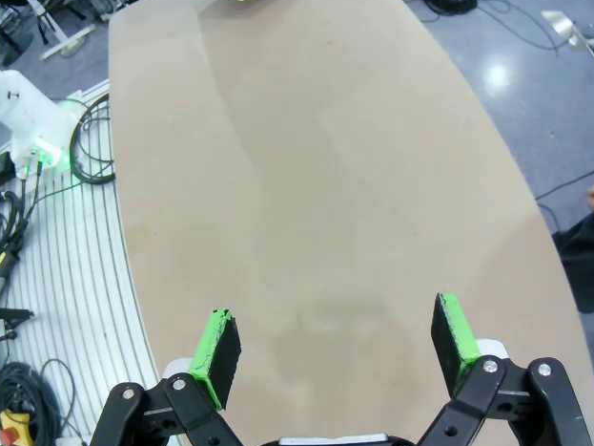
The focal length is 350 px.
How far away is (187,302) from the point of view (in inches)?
16.16

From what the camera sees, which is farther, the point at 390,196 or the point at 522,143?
the point at 522,143

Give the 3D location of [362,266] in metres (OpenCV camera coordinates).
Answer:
(0.080, 0.053, 0.415)

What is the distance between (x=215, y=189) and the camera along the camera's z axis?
0.46 m

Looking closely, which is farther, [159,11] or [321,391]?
[159,11]

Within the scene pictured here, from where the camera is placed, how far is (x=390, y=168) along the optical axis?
456mm

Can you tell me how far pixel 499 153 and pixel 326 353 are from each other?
38.2cm

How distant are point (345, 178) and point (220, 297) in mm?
222

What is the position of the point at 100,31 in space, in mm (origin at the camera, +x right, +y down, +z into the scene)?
(-1343, -1304, 1846)

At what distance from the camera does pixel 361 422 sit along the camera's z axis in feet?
1.16

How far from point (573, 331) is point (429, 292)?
0.792ft

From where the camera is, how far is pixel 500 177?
44.5 centimetres

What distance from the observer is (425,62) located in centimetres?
51.7

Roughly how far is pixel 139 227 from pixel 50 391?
0.38 metres

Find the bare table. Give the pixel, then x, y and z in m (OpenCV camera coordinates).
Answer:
[306, 184], at (0.012, -0.050, 0.453)

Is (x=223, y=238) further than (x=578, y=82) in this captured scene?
No

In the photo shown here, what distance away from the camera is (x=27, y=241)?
55.8 cm

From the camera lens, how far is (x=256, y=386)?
0.37 m
